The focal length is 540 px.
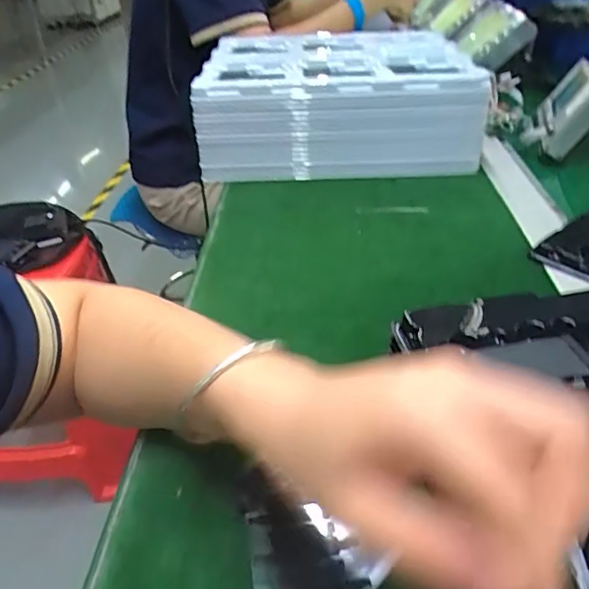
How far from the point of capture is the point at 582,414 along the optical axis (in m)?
0.159

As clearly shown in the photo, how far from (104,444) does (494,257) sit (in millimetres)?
885

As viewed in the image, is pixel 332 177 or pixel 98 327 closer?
pixel 98 327

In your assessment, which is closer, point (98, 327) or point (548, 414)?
point (548, 414)

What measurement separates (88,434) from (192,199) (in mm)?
518

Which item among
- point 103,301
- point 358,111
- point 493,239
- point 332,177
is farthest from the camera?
point 332,177

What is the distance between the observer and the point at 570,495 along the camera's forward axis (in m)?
0.150

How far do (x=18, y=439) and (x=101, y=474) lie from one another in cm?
17.3

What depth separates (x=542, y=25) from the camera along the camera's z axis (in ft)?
3.472

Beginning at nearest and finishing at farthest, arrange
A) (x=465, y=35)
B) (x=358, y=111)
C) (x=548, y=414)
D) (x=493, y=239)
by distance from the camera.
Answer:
(x=548, y=414), (x=493, y=239), (x=358, y=111), (x=465, y=35)

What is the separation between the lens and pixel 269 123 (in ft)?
1.979

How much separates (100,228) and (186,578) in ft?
3.446

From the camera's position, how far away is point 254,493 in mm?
291

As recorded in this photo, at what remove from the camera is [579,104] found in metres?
0.601

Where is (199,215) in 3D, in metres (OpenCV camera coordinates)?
(-0.211, -0.176, 1.199)

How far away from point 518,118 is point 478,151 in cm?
16.0

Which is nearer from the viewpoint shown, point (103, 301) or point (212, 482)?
point (212, 482)

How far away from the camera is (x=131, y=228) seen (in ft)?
4.045

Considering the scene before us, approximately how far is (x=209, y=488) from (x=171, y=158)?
0.998 metres

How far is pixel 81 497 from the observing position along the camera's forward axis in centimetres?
109.3

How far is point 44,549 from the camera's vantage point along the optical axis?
1.061m

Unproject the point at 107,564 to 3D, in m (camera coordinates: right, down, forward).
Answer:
(-0.091, 0.131, 0.262)

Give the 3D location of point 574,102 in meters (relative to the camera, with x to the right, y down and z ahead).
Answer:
(0.317, -0.218, 0.609)
